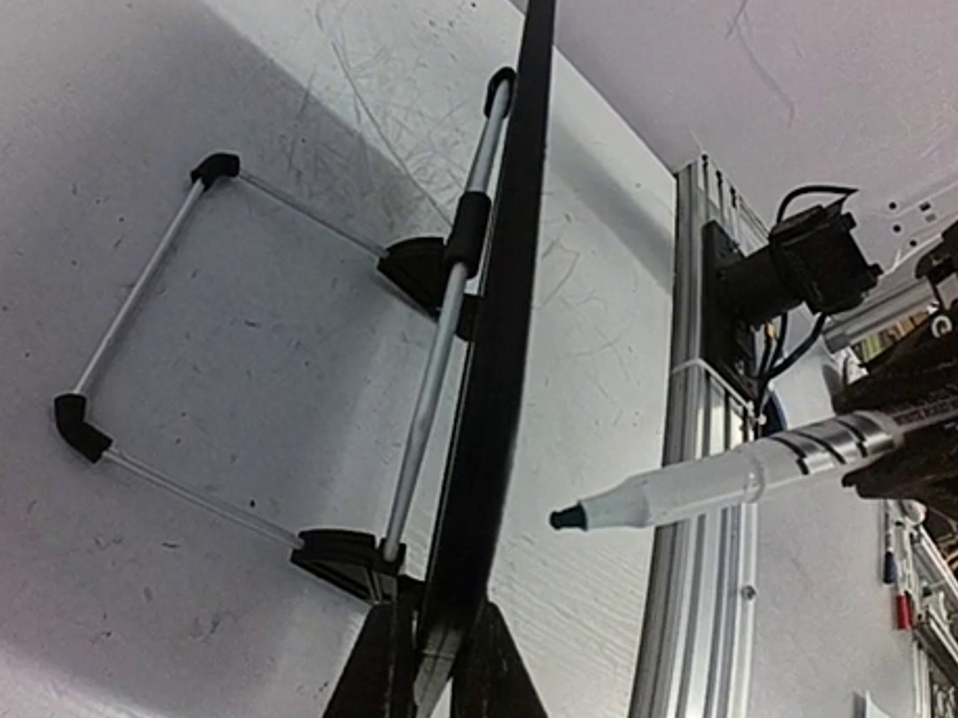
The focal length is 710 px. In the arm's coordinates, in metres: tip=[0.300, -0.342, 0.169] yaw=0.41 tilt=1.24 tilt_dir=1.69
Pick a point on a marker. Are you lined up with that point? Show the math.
Marker: pixel (844, 444)
Where the gripper would land if lowered vertically: (126, 671)
Gap right in the picture ~ 0.048 m
Gap up in the picture ~ 0.023 m
Picture right, in the arm's axes = (cos(yaw), sin(yaw)) = (cos(0.41), sin(0.41)) = (0.917, 0.399)
Picture up, in the arm's axes = (-sin(yaw), cos(yaw)) = (-0.399, 0.917)
Move = gap right * picture right + gap up * picture up = 0.048 * (0.917, 0.399) + 0.023 * (-0.399, 0.917) = (0.035, 0.040) m
New position = tip + move = (0.300, -0.342) + (0.035, 0.040) = (0.335, -0.302) m
Distance to move = sqrt(0.035**2 + 0.040**2) = 0.053 m
Lined up (within 0.02 m)? 0.053 >= 0.02, so no
